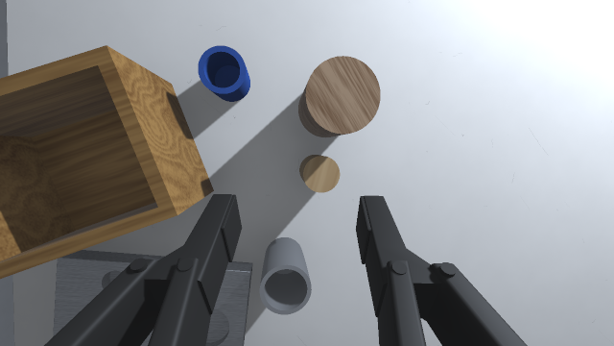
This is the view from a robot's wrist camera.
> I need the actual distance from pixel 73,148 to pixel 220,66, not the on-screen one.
13.3 centimetres
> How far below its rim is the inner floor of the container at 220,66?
3.2 centimetres
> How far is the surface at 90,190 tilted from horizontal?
0°
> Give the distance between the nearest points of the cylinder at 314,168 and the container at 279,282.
5.1 centimetres
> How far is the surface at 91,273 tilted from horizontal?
0°
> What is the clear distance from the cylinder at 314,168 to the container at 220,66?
7.4 centimetres
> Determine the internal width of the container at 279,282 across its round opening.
3.0 centimetres
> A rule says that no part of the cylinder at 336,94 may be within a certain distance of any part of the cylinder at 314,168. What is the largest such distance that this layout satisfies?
1.6 centimetres
